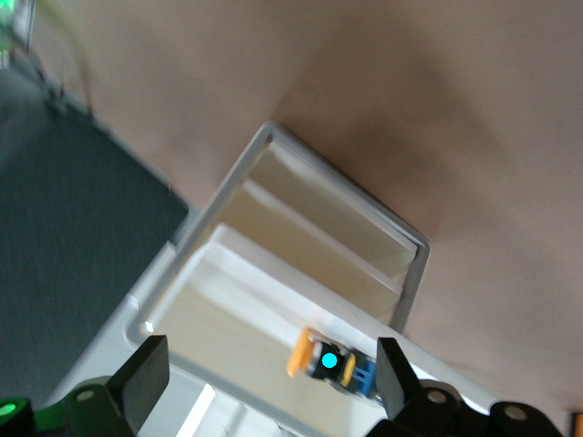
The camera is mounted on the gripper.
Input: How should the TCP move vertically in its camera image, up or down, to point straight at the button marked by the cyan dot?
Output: Nudge it down.
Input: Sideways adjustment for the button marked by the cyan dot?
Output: From here, 3.4 cm to the right.
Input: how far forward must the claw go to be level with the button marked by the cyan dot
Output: Approximately 7.6 cm.
